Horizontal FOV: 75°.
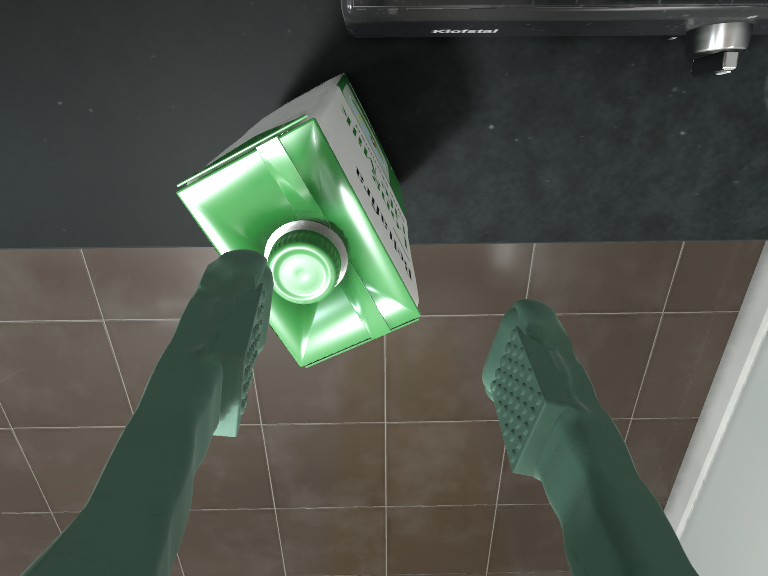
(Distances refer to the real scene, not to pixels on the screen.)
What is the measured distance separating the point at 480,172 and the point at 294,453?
150.4 centimetres

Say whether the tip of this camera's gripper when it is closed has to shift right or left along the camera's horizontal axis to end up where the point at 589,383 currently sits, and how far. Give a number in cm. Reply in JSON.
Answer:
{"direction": "right", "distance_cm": 4.7}

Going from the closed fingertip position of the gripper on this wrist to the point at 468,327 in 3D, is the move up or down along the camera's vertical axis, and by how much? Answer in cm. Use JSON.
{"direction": "down", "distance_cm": 10.5}

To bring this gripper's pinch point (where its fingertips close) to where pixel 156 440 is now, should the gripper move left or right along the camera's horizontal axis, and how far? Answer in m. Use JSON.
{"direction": "left", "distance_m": 0.034}

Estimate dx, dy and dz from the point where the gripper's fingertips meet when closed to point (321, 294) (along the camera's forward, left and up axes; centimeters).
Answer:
(4.9, 2.3, 0.8)

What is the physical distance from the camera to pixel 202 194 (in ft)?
0.592

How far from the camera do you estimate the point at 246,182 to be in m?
0.179

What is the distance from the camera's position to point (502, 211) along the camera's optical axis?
0.387m

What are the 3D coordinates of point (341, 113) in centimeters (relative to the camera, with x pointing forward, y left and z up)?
(23.0, 2.0, 8.1)

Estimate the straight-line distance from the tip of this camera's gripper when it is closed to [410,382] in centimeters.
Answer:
144.1

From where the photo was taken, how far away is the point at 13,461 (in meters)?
1.677

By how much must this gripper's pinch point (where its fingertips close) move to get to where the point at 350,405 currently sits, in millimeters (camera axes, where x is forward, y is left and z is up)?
(1449, 107, -364)

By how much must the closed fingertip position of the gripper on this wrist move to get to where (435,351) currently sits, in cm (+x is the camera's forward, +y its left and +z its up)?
(135.7, -15.4, -18.0)

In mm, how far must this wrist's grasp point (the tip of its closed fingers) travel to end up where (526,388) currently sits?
41

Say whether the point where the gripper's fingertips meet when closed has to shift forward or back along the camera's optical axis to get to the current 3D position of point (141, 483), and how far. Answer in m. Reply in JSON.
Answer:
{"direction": "back", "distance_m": 0.068}

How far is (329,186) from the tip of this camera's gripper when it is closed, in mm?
68

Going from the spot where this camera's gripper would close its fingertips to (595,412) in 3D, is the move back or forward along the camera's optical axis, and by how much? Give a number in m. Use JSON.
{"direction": "back", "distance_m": 0.031}

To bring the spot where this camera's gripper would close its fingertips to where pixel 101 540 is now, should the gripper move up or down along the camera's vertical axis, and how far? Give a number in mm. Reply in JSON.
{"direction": "down", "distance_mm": 20}

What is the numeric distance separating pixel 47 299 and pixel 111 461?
5.249ft

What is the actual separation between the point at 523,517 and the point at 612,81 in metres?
1.838
